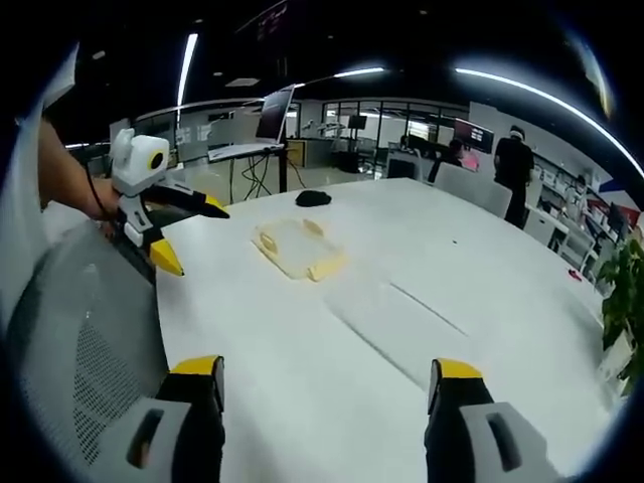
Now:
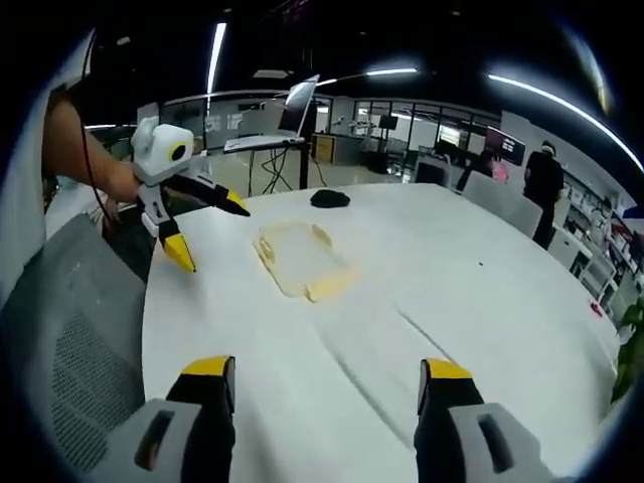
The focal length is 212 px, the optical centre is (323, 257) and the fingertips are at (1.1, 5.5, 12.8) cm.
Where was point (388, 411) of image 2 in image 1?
[400, 362]
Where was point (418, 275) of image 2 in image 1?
[403, 255]
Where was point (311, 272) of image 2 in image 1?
[310, 258]
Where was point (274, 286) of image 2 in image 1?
[278, 272]
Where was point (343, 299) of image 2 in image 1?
[342, 277]
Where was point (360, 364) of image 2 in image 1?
[369, 328]
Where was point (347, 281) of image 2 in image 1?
[342, 263]
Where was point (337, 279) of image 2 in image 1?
[333, 262]
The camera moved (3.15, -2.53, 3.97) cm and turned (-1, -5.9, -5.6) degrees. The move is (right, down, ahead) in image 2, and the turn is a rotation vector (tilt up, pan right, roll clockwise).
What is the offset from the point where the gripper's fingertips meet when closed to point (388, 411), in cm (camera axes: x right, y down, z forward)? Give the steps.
In image 1: (400, 362)
Lens distortion: too large to triangulate
Depth by eye: about 15.3 cm
Right of the camera: about 6.1 cm
Down from the camera: about 14.4 cm
Offset = (right, down, depth) - fingertips = (6.1, 14.4, 15.3) - (1.1, 5.5, 12.8) = (5.0, 8.9, 2.5) cm
Between the fingers? no
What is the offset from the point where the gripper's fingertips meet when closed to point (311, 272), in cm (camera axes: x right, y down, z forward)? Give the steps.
In image 1: (310, 258)
Lens distortion: small
With the camera's turn undone = (310, 258) rotated by (1, 5.9, 5.6) degrees = (332, 254)
Disparity in x = 332 - 311 = 21 px
Pixels from centre = 332 - 323 = 9 px
Depth = (focal length * move right - pixels from centre * move ahead) / disparity = (212 * 3.15 - 9 * 3.97) / 21 = (667.8 - 35.73) / 21 = 632.07 / 21 = 30.1 cm
Right of the camera = (x - centre x) * depth / focal length = (311 - 323) * 30.1 / 212 = -1.7 cm
Down from the camera = (y - centre y) * depth / focal length = (272 - 257) * 30.1 / 212 = 2.1 cm
Offset = (right, down, depth) - fingertips = (-1.7, 2.1, 30.1) - (1.1, 5.5, 12.8) = (-2.8, -3.4, 17.3) cm
Between the fingers? no
